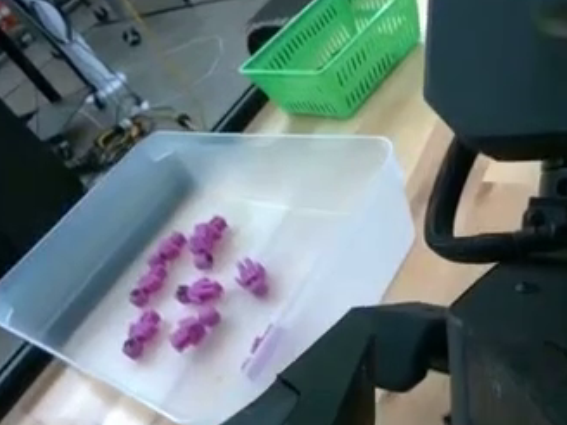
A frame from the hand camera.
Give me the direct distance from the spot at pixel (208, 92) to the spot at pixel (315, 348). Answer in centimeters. 306
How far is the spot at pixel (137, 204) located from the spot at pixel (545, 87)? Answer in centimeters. 42
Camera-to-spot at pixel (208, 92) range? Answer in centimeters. 305
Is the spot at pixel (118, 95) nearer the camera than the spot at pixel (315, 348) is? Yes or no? No.
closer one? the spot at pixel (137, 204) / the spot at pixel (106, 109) spot at pixel (137, 204)
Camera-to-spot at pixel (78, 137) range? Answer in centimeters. 339
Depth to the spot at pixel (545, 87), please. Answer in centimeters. 10
